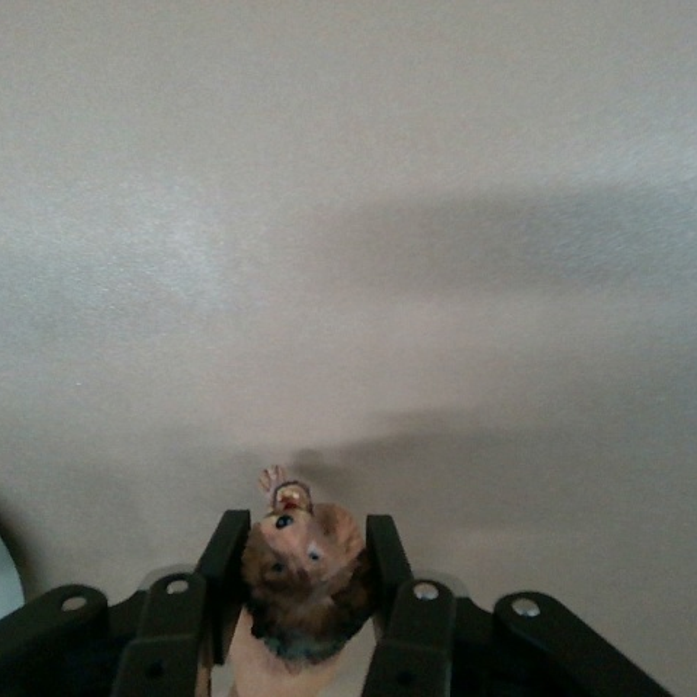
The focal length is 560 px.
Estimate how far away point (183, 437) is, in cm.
20.4
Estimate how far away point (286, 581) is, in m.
0.12
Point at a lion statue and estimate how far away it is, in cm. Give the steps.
Location: (296, 561)
Opposite edges: (242, 579), (373, 598)
Size in the image = sqrt((373 - 242)**2 + (598 - 579)**2) = 132 px
Physical size ~ 3.1 cm
Distance from the camera = focal length * physical size / size in the image = 560 * 3.1 / 132 = 13.2 cm
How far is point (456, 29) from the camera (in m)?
0.18
